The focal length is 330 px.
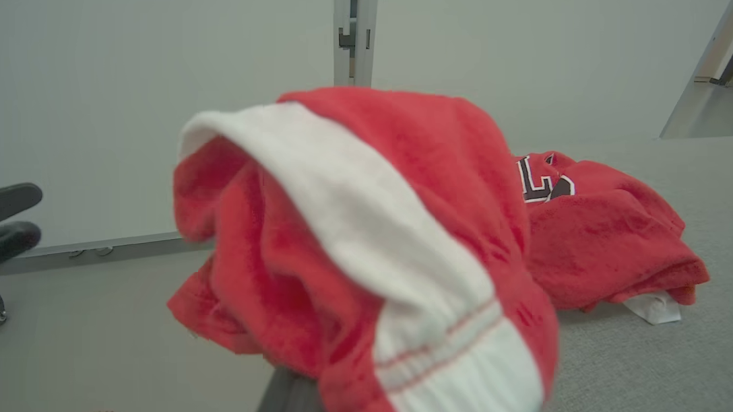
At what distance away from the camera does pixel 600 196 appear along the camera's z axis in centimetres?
24.7

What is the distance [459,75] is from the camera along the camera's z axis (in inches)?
29.13

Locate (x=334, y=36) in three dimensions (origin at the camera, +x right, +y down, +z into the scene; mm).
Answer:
(-61, -324, 631)

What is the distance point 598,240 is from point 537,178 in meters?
0.066

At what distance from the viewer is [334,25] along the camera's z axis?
0.621 meters

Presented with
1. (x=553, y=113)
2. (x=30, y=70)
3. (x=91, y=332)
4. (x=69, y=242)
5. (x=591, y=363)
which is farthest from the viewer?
(x=553, y=113)

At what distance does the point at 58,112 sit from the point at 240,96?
0.321m

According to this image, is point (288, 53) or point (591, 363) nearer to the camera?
point (591, 363)

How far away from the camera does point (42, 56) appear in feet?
1.651

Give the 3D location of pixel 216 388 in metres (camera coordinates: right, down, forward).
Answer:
(-0.252, 0.308, 0.534)

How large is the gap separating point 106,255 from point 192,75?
1.712 feet

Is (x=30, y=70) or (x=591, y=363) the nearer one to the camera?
(x=591, y=363)

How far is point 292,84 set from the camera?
0.651 m

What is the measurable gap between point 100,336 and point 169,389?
0.200m

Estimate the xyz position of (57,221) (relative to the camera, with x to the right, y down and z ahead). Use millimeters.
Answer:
(-656, 32, 652)

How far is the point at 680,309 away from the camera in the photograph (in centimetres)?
26.8

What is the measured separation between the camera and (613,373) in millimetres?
227

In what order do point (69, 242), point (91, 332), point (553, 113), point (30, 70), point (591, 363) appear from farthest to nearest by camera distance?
point (553, 113)
point (69, 242)
point (91, 332)
point (30, 70)
point (591, 363)

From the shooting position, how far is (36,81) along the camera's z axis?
518 millimetres

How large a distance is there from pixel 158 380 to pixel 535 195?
63.8cm

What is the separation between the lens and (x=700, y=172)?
0.481 m

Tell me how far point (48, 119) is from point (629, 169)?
0.952 metres

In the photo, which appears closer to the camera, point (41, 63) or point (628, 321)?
point (628, 321)
